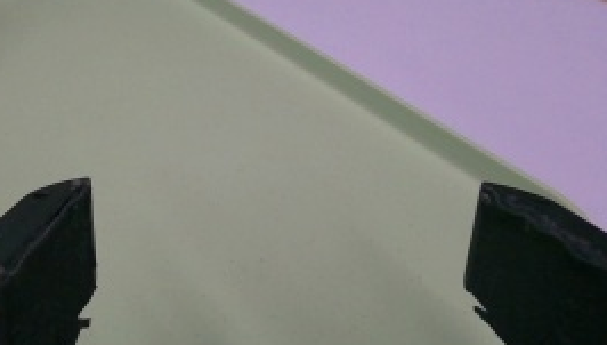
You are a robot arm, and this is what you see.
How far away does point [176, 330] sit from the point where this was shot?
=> Roughly 166 mm.
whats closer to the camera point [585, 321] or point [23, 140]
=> Point [585, 321].
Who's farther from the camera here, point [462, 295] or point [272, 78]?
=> Point [272, 78], I'd say.
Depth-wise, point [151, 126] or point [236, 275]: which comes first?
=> That would be point [236, 275].
